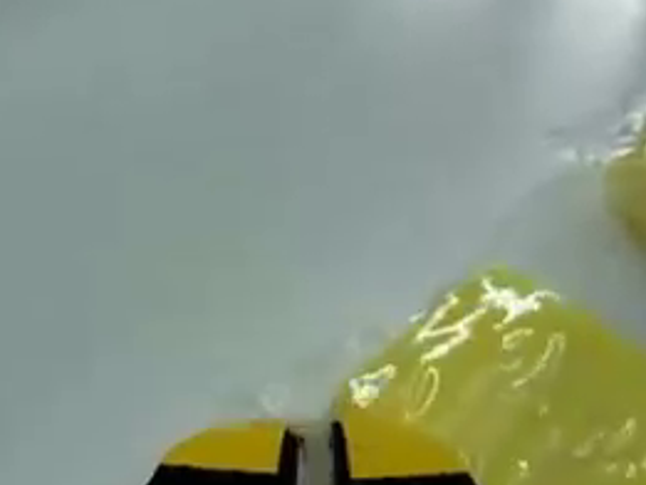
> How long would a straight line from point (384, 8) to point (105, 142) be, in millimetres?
250 mm
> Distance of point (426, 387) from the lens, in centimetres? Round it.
14 cm
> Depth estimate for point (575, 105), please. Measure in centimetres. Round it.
32 cm
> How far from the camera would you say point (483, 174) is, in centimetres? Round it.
25 cm
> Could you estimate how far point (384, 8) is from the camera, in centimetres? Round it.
37 cm
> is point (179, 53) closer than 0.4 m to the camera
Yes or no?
Yes
